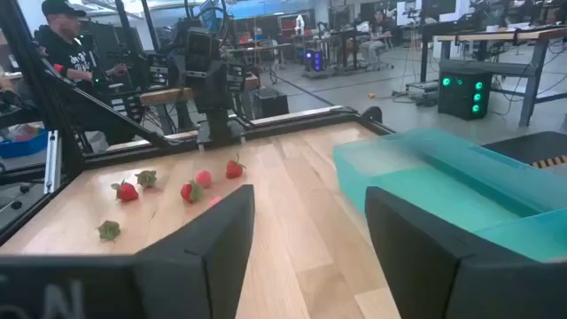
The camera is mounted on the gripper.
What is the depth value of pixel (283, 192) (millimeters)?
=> That's 486 millimeters.
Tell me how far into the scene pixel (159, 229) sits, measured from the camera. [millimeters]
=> About 430 millimeters from the camera.
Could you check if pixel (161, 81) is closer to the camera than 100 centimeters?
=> yes
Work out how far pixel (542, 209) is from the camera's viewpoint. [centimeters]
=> Pixel (542, 209) sits about 32.7 centimeters away.
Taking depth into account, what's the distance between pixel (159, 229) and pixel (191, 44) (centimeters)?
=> I'd say 34.3 centimeters.
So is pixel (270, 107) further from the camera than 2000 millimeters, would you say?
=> yes
